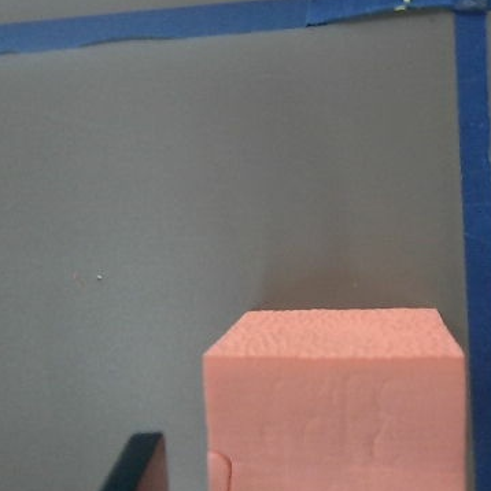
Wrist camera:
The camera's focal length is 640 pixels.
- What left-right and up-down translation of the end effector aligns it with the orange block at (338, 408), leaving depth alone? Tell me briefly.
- Shift 0.5 cm to the left and 1.7 cm up.
